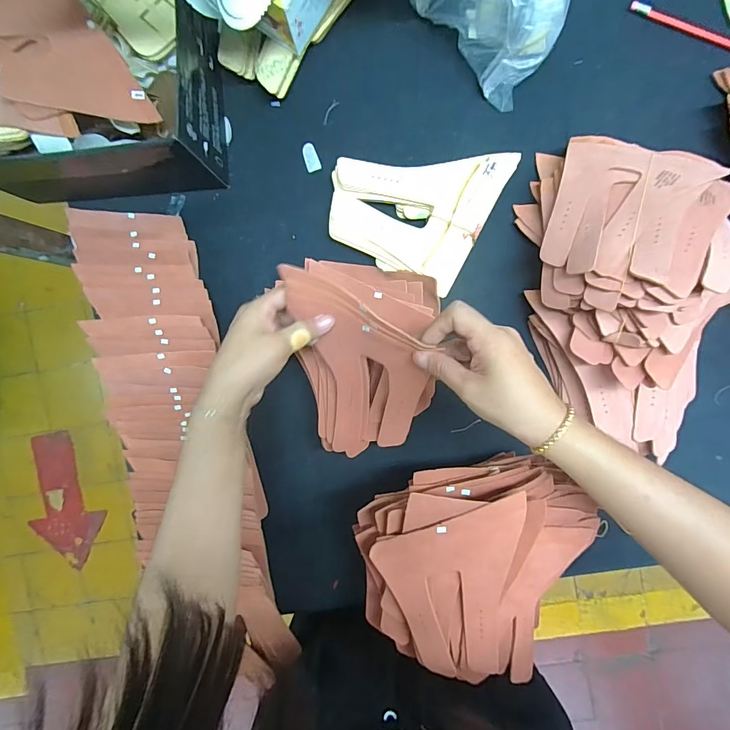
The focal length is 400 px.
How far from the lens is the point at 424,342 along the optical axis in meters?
0.327

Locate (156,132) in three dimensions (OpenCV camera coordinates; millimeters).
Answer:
(-220, -246, 416)

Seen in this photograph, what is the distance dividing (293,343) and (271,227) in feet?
0.675

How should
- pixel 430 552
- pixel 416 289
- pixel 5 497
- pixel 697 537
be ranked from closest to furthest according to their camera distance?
pixel 697 537
pixel 430 552
pixel 416 289
pixel 5 497

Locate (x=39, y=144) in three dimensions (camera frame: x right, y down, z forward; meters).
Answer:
(-0.312, -0.211, 0.379)

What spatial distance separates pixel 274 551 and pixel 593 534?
0.358 m

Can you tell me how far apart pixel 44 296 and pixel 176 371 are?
1.218m

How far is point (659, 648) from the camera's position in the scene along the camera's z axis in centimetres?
120.9

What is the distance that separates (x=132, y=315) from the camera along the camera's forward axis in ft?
1.537

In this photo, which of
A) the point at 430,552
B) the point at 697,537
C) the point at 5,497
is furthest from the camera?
the point at 5,497

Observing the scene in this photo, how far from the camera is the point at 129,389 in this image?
1.504ft

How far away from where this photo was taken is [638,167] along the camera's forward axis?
0.381 meters

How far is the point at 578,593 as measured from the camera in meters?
1.232

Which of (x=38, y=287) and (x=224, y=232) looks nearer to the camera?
(x=224, y=232)

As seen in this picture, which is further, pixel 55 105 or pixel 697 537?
pixel 55 105

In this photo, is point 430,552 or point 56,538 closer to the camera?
point 430,552

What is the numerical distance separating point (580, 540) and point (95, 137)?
61.1 centimetres

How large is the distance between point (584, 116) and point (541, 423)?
0.371 metres

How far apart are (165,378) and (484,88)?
489mm

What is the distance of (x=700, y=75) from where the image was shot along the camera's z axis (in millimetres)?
426

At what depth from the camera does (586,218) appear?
383mm

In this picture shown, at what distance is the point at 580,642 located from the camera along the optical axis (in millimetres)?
1247

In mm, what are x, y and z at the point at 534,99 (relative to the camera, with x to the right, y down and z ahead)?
(187, -294, 435)
